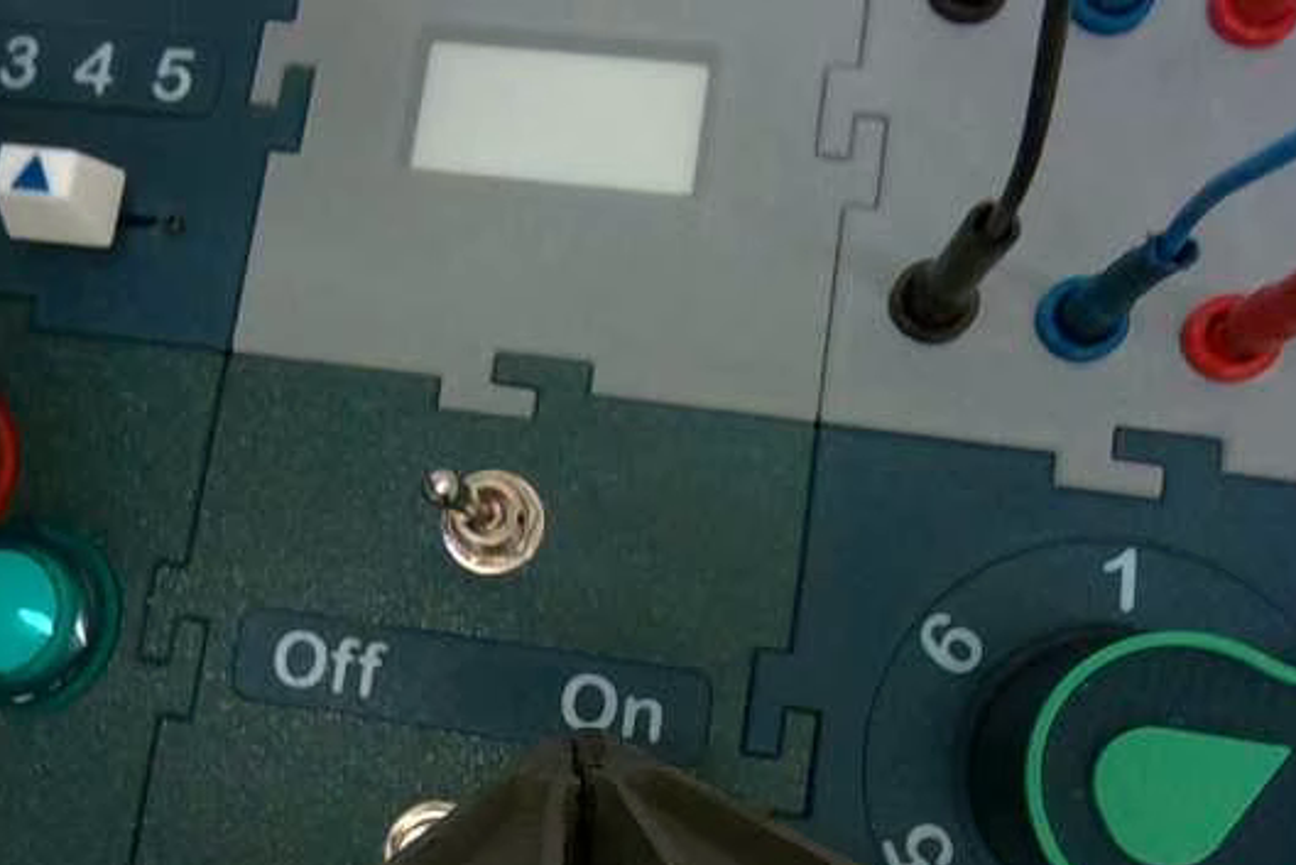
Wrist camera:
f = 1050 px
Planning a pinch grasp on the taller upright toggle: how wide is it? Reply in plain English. Roughly 1.7 cm.
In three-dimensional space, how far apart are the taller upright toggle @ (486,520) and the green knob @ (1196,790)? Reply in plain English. ~10.7 cm
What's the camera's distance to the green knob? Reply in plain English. Somewhere near 13.6 cm.
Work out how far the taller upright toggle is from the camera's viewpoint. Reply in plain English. The taller upright toggle sits about 17.0 cm away.
